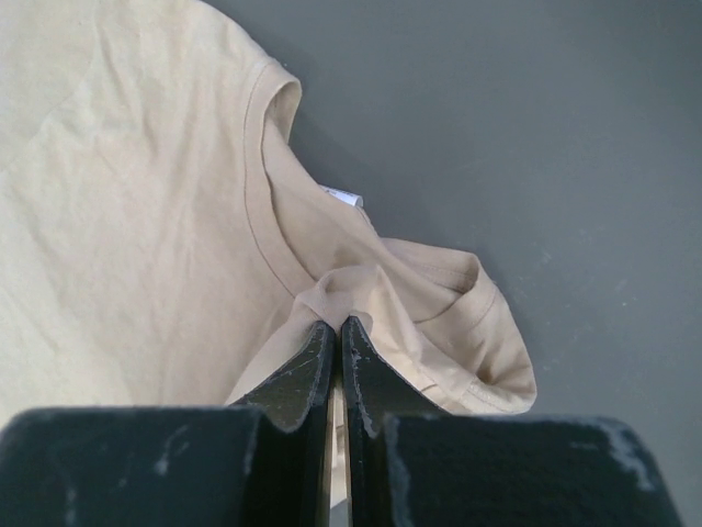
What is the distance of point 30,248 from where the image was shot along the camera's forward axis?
0.287 metres

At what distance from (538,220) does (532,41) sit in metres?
0.104

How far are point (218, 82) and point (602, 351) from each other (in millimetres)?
280

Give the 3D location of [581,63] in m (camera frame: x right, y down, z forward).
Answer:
(0.133, -0.118, 0.245)

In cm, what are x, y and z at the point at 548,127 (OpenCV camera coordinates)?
(11.6, -8.1, 24.9)

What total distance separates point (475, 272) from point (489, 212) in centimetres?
3.7

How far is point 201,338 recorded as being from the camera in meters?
0.277

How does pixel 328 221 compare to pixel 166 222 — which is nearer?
pixel 328 221

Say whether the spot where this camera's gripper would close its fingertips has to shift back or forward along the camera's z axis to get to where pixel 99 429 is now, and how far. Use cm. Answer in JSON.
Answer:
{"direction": "back", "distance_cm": 11.6}

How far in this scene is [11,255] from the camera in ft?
0.949

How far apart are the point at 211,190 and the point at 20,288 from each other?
15.3cm

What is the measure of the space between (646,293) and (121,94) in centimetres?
34.3

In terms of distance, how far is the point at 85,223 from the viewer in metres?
0.282

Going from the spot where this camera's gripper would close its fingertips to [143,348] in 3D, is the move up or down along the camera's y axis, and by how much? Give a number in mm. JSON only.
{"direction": "down", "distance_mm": 34}

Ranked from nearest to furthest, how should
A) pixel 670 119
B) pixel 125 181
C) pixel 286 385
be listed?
pixel 286 385 < pixel 670 119 < pixel 125 181

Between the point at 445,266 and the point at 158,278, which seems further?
the point at 158,278

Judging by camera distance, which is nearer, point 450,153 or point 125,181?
point 450,153

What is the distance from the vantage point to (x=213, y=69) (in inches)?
10.19

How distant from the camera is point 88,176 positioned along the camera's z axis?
27.9 cm

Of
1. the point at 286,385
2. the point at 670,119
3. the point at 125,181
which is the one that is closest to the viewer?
the point at 286,385

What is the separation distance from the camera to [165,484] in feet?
0.099

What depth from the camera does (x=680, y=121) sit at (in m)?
0.241

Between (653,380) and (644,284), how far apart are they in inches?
2.23

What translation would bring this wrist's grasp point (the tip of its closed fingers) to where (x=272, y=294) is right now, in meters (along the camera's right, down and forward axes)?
(-0.045, -0.003, 0.120)

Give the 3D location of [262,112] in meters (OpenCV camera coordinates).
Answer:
(-0.050, -0.088, 0.243)

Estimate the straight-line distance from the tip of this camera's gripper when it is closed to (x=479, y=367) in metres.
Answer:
0.129

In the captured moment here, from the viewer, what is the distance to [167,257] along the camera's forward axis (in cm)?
27.7
